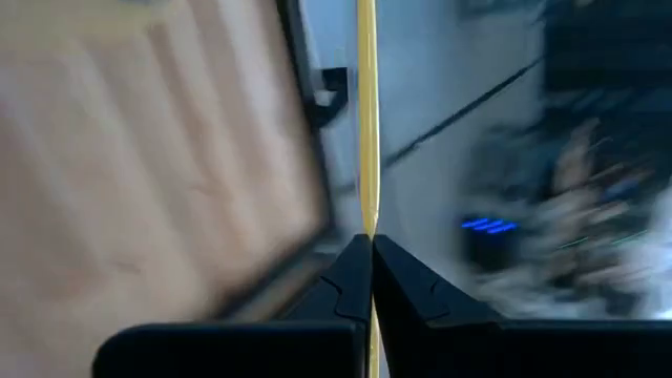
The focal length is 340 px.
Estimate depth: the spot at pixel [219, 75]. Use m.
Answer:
0.316 m
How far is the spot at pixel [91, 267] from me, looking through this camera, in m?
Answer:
0.256 m
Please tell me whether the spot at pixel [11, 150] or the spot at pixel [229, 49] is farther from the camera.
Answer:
The spot at pixel [229, 49]
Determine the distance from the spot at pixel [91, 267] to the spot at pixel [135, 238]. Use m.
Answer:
0.035 m
